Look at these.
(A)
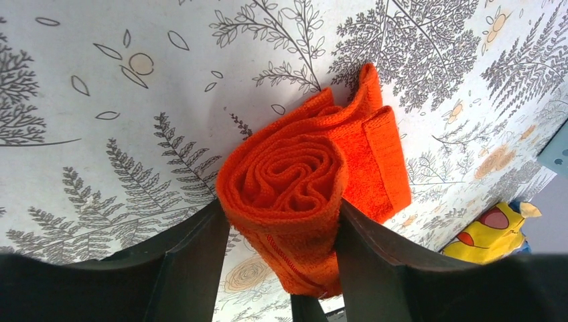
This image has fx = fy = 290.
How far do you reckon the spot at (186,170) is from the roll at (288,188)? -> ~4.6cm
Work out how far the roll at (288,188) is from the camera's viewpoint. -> ~11.8cm
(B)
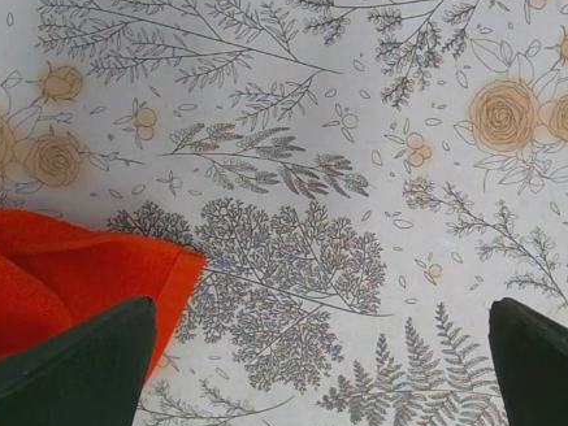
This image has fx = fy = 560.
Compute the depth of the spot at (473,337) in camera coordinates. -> ~30.7cm
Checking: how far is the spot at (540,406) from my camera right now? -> ~10.9cm
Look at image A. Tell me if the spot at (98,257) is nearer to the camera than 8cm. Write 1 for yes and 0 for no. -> 0
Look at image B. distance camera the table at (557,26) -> ~29.6cm
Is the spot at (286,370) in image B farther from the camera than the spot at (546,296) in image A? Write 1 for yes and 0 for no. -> 1
